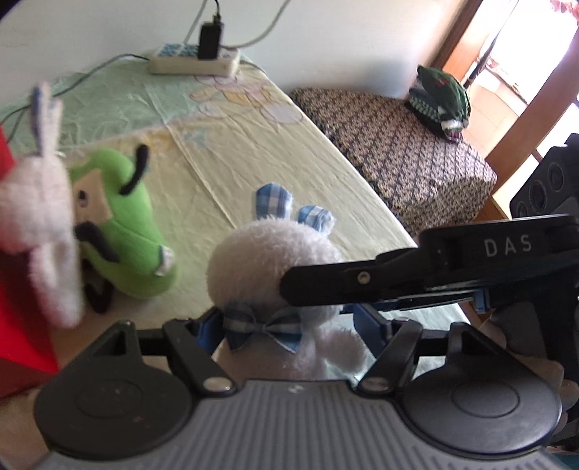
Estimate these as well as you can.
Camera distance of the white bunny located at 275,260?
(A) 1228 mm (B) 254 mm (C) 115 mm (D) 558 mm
(C)
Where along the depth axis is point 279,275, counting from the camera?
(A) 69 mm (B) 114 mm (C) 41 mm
(B)
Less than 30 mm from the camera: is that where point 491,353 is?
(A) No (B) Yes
(A)
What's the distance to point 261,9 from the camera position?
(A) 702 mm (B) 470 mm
(B)
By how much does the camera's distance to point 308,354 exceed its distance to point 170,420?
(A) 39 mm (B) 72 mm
(B)
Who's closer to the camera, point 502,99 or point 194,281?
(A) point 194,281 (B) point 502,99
(A)
